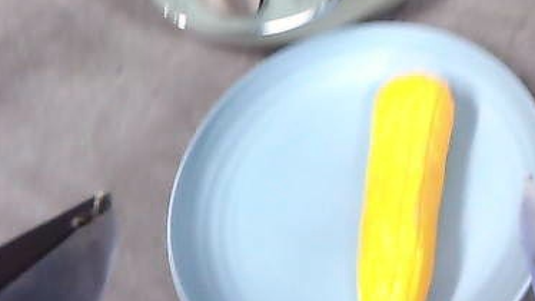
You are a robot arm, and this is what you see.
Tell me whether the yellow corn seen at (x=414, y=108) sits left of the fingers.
no

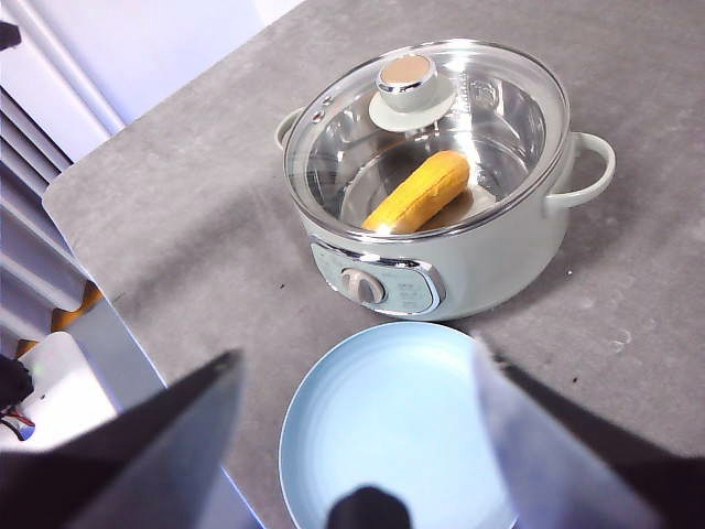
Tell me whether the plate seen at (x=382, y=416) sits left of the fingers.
no

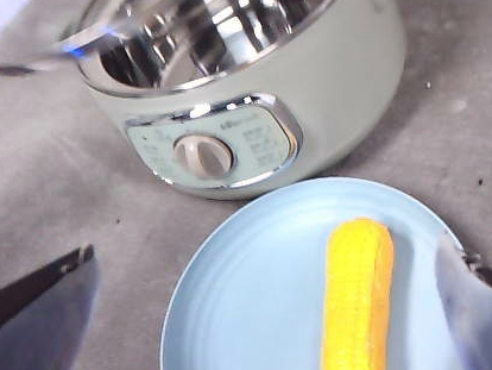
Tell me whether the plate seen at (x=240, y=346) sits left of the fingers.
yes

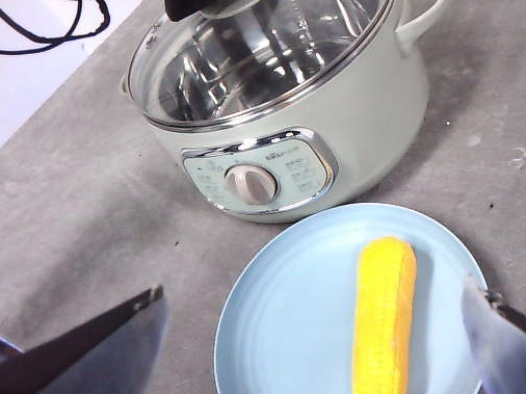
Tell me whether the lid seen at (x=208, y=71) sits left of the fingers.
yes

